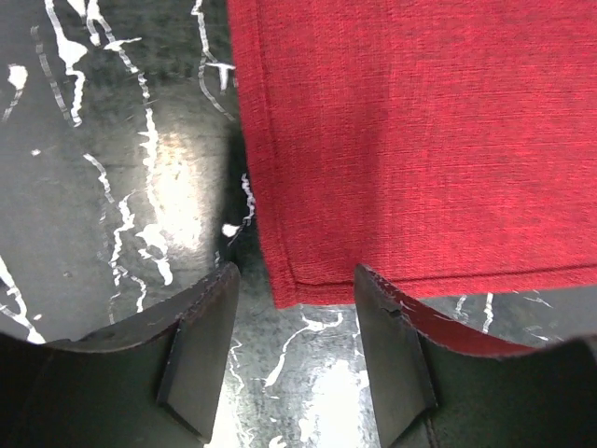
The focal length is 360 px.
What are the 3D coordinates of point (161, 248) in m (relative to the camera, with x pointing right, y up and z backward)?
(-0.056, -0.009, -0.147)

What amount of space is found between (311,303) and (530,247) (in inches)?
3.88

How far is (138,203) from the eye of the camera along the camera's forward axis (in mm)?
141

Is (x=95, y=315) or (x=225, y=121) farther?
(x=95, y=315)

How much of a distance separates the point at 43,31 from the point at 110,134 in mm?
38

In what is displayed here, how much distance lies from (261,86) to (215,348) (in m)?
0.092

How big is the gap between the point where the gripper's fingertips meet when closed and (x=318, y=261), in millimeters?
11

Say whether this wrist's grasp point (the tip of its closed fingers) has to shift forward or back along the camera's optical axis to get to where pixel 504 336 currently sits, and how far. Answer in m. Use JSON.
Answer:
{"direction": "forward", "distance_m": 0.022}

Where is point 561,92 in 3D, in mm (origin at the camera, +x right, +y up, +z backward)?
(100, 52, -138)

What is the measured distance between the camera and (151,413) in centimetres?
6.6

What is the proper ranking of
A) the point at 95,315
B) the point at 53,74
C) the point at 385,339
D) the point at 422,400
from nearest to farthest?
the point at 422,400, the point at 385,339, the point at 53,74, the point at 95,315

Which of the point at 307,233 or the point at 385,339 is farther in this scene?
the point at 307,233

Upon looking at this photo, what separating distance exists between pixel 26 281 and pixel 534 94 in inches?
8.46

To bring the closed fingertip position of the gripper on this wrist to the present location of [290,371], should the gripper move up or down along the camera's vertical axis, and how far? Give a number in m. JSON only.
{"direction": "down", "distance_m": 0.048}

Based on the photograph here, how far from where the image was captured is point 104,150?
0.441ft

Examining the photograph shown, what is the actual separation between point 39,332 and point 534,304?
0.222 metres

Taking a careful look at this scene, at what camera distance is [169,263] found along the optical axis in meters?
0.150

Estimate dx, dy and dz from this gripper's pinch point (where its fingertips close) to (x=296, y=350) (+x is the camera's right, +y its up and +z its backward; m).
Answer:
(0.000, -0.037, -0.017)

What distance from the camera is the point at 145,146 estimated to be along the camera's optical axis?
13.5 centimetres

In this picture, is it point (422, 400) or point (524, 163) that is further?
point (524, 163)

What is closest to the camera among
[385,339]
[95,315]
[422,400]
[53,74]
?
[422,400]

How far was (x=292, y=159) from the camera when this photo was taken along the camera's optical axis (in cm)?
13.9

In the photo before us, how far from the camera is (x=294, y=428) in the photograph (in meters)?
0.181

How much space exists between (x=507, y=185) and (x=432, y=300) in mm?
58

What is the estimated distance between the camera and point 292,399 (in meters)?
0.175

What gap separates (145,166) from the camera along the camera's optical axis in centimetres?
13.7

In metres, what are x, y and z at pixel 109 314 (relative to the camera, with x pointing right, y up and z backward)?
(-0.082, -0.037, -0.155)
